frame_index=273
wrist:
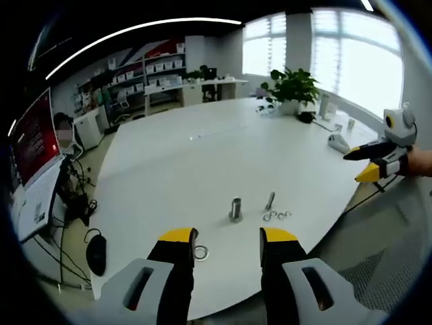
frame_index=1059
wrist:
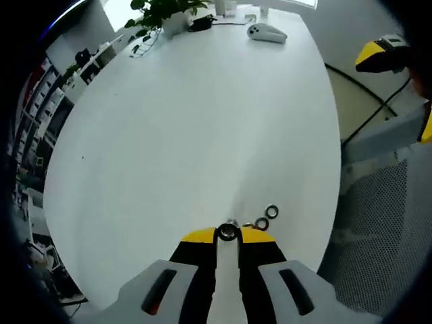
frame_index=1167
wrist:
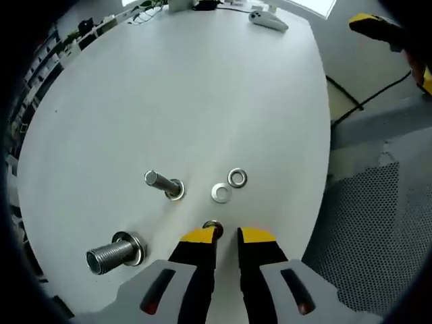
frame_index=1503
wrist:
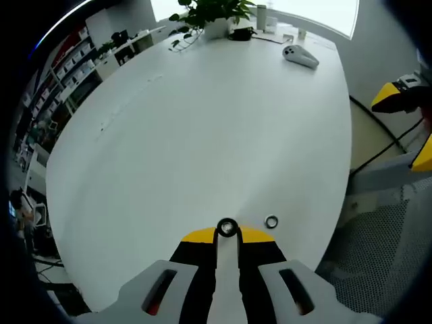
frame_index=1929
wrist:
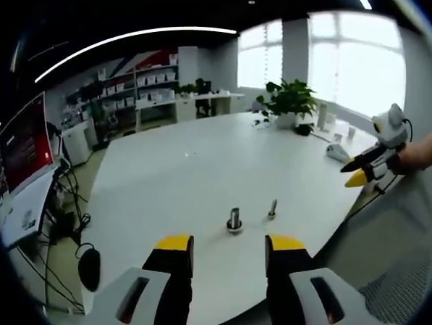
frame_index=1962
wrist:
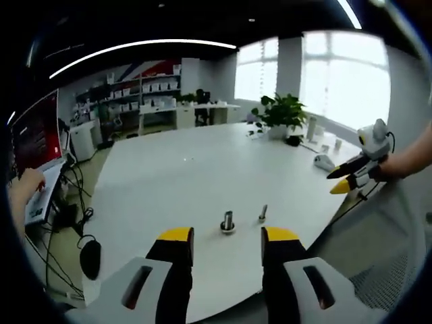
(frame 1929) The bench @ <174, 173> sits 559 millimetres from the camera.
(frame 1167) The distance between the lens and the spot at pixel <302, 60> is 237 millimetres.
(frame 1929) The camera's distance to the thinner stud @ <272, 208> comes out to 337 millimetres.
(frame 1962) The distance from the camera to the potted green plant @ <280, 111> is 919 millimetres.
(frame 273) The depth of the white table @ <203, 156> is 523 millimetres.
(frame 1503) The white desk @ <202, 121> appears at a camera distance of 267 millimetres.
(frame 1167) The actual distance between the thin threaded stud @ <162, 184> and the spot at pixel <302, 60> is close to 382 millimetres.
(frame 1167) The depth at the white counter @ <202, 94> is 170 millimetres.
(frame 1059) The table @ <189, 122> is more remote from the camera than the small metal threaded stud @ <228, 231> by 119 millimetres.
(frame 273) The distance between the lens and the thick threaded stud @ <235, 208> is 289 millimetres.
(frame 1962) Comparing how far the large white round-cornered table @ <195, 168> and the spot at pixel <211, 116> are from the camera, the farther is the spot at pixel <211, 116>.
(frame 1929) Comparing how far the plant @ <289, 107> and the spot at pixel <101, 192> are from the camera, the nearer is the spot at pixel <101, 192>.
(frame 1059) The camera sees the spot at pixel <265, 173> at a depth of 199 millimetres.
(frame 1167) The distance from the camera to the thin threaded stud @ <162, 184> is 84 millimetres.
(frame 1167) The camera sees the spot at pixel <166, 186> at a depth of 93 millimetres.
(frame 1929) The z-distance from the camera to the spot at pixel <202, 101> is 4191 millimetres.
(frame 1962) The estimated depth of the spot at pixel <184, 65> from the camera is 4553 millimetres.
